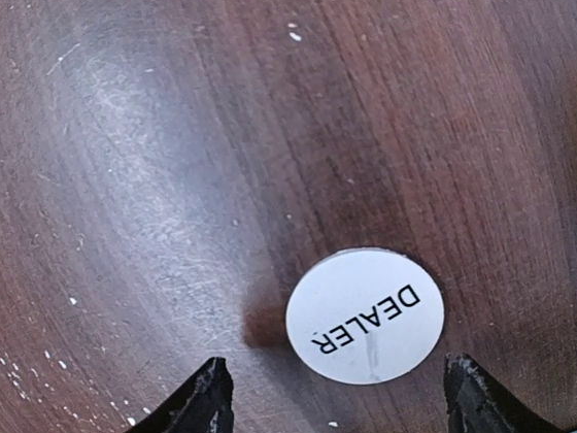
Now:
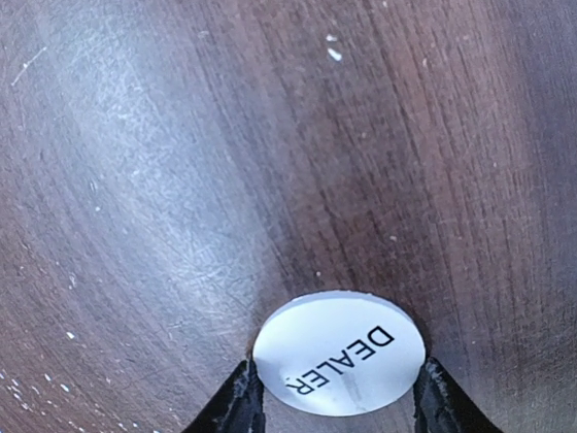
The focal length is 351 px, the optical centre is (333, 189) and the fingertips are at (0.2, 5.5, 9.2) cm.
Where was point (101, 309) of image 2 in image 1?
[103, 268]
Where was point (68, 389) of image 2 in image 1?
[65, 365]
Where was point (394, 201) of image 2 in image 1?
[348, 148]
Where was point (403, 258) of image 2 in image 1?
[360, 200]
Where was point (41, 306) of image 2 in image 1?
[49, 273]
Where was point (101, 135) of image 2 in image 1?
[118, 108]
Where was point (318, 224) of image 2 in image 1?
[287, 170]
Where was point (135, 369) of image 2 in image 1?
[129, 332]
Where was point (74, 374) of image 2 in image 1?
[72, 346]
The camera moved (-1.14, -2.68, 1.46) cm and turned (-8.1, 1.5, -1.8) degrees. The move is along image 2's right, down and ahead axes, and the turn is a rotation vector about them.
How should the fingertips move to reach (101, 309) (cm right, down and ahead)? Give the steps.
In image 1: (103, 268)
Lens distortion: too large to triangulate
Estimated depth ≈ 8.8 cm
Right of the camera ≈ -7.2 cm
Down from the camera ≈ 3.7 cm
From the fingertips = (right, down, depth) - fingertips = (-7.2, 3.7, 8.8) - (0.2, 5.5, 9.2) = (-7.4, -1.8, -0.4) cm
Would the fingertips close on that exact spot? no
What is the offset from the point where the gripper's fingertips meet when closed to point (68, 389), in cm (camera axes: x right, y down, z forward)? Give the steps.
In image 1: (65, 365)
Lens distortion: too large to triangulate
Estimated depth ≈ 10.3 cm
Right of the camera ≈ -11.4 cm
Down from the camera ≈ 8.6 cm
From the fingertips = (right, down, depth) - fingertips = (-11.4, 8.6, 10.3) - (0.2, 5.5, 9.2) = (-11.6, 3.1, 1.1) cm
Would the fingertips close on that exact spot? no
